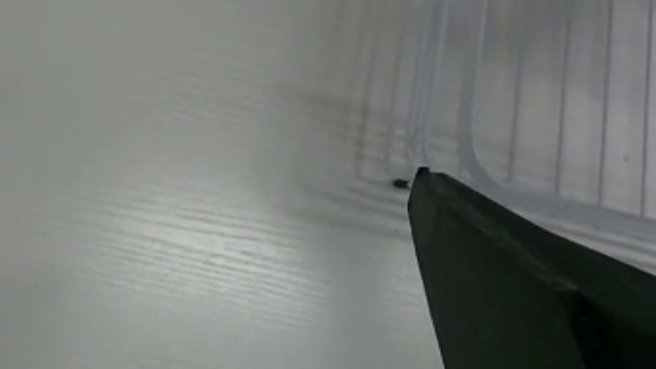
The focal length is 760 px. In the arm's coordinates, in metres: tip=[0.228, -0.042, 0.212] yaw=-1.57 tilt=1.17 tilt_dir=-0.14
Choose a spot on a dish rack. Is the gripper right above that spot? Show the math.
Dish rack: pixel (629, 92)
Where the gripper would land: (63, 257)
Error right in the picture ≈ 0.342 m
Error up in the picture ≈ 0.105 m
Picture right, in the arm's axes = (cos(yaw), sin(yaw)) = (cos(-1.57), sin(-1.57)) = (0.001, -1.000)
Picture up, in the arm's axes = (-sin(yaw), cos(yaw)) = (1.000, 0.001)
Move = error right × picture right + error up × picture up = 0.342 × (0.001, -1.000) + 0.105 × (1.000, 0.001) = (0.105, -0.342) m
Target = tip + move = (0.228, -0.042) + (0.105, -0.342) = (0.333, -0.384) m
Distance to move = √(0.105² + (-0.342)²) = 0.358 m
Lined up (within 0.02 m)? 0.358 ≥ 0.02, so no
